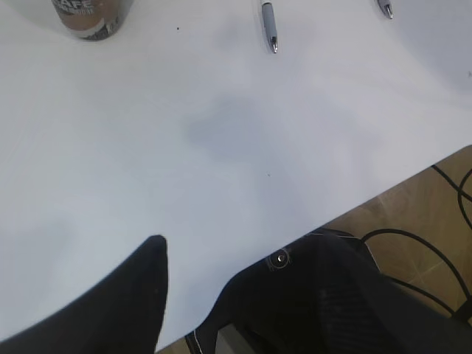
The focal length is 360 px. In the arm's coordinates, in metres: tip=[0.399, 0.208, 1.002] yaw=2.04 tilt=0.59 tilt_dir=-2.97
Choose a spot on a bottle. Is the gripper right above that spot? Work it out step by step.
Bottle: pixel (92, 20)
Spot straight below the gripper: (194, 243)
Offset right in the picture ≈ -0.097 m
Offset up in the picture ≈ 0.196 m
Picture right, in the arm's axes = (cos(yaw), sin(yaw)) = (cos(2.04), sin(2.04)) = (-0.452, 0.892)
Picture up, in the arm's axes = (-sin(yaw), cos(yaw)) = (-0.892, -0.452)
Move = offset right × picture right + offset up × picture up = -0.097 × (-0.452, 0.892) + 0.196 × (-0.892, -0.452) = (-0.131, -0.175) m
Goal = tip + move = (0.399, 0.208) + (-0.131, -0.175) = (0.268, 0.033) m
Distance to move = √((-0.131)² + (-0.175)²) = 0.219 m
Lined up (within 0.02 m)? 0.219 ≥ 0.02, so no
